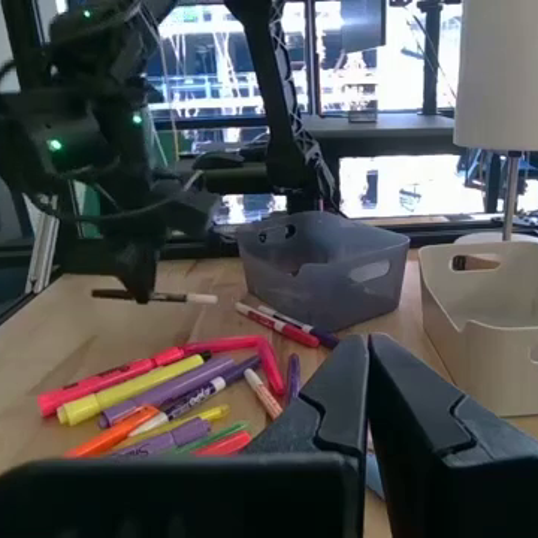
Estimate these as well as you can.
Where, left or right, would the red marker at (130,371) be in a top-bottom flipped copy of the picture?
a) right b) left
Answer:
b)
Say someone nudges the orange marker at (114,435) straight away from the middle of the picture. Would it slide left or right?
a) right b) left
Answer:
b)
